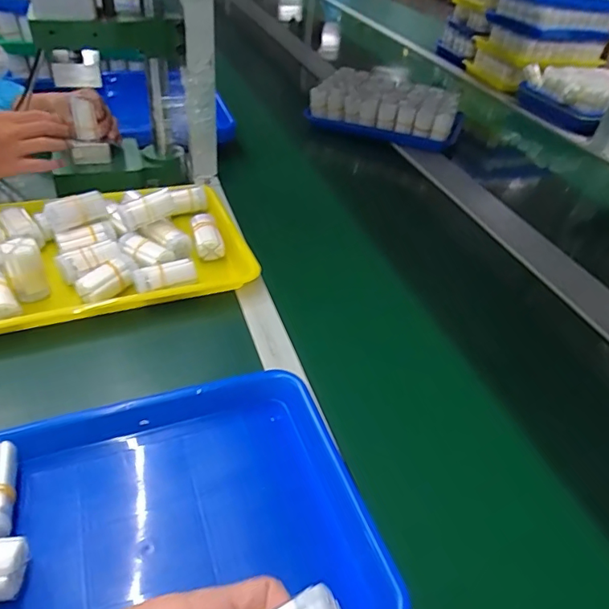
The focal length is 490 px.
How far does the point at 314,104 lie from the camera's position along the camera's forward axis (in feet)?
3.47

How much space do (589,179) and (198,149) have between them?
1.01 m

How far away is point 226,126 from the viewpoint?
2.873 ft

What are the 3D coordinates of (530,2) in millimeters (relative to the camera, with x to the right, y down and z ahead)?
(616, -823, 1330)

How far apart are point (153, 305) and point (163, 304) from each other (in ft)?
0.04

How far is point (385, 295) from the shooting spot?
1341 mm

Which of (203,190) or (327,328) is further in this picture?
(327,328)

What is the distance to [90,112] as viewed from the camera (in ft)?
2.33

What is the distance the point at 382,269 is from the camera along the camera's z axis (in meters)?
1.30

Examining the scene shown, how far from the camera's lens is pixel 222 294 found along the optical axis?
605 millimetres

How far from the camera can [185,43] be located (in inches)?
27.16

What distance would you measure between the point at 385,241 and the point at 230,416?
89.0 cm

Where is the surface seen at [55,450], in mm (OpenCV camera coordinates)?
(-212, 124, 417)

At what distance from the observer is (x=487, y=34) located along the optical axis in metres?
1.49

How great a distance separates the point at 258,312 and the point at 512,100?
1.26m

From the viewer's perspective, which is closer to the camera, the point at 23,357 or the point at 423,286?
the point at 23,357

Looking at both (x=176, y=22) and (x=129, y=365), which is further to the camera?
(x=176, y=22)

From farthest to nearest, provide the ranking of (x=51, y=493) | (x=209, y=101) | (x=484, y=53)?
(x=484, y=53)
(x=209, y=101)
(x=51, y=493)

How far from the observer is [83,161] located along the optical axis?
714mm

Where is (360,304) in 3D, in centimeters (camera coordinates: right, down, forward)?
(15.8, 0.1, 138.6)

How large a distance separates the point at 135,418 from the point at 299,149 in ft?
2.75

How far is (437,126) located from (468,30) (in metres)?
0.89

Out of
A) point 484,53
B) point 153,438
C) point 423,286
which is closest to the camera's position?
point 153,438
